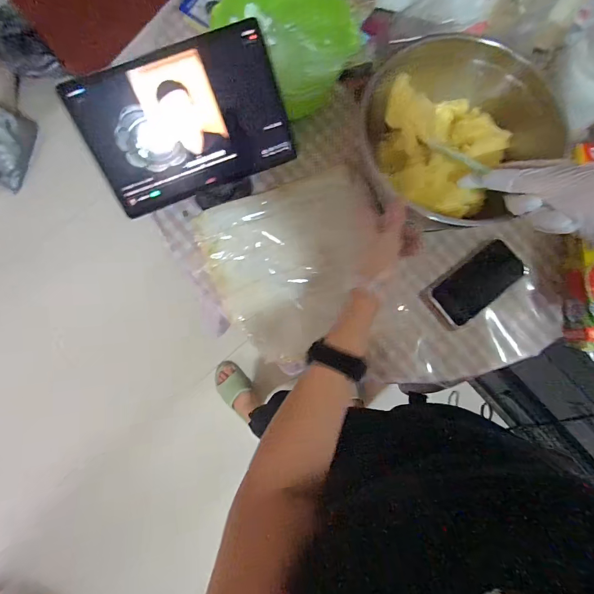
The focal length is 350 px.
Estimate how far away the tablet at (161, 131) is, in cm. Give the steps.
Opposite edges: (85, 145), (276, 80)
True size parallel to the image plane ≈ 26.0 cm
Apparent size = √((276 - 85)² + (145 - 80)²) = 202 px
Depth = focal length · true size / apparent size = 350 · 26.0 / 202 = 45.0 cm
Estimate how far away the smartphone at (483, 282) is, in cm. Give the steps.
Opposite edges: (442, 310), (514, 253)
True size parallel to the image plane ≈ 14.5 cm
Apparent size = √((514 - 442)² + (310 - 253)²) = 92 px
Depth = focal length · true size / apparent size = 350 · 14.5 / 92 = 55.2 cm
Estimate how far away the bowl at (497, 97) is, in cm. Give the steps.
Opposite edges: (363, 130), (568, 130)
True size parallel to the image plane ≈ 29.3 cm
Apparent size = 568 - 363 = 205 px
Depth = focal length · true size / apparent size = 350 · 29.3 / 205 = 50.0 cm
